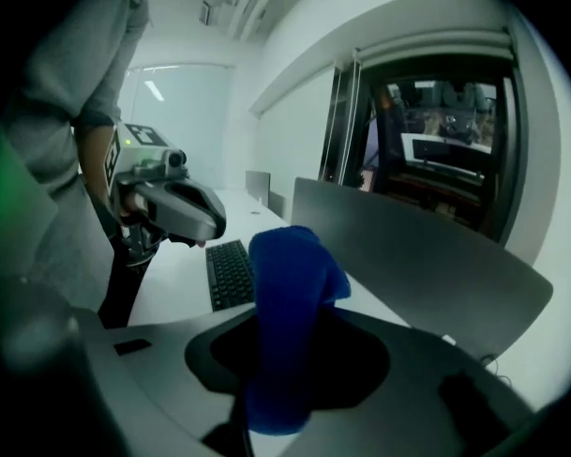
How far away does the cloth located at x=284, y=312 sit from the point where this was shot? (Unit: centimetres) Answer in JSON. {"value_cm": 7.4}
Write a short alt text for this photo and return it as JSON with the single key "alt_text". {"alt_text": "Wrist-camera view of a gripper holding a soft item over an office desk, with a person holding another gripper on the left."}
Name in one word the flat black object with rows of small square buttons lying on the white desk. Keyboard
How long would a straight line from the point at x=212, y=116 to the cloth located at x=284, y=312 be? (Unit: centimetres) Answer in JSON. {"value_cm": 203.5}
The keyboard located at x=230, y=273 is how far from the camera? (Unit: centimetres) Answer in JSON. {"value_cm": 35.2}
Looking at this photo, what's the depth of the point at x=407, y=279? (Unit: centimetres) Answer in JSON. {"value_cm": 23.4}
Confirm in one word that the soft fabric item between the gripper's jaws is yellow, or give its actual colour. Blue
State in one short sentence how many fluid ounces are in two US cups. Two US cups hold 16 US fluid ounces.
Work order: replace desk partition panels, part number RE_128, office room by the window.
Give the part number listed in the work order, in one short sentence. The part number listed is RE_128.
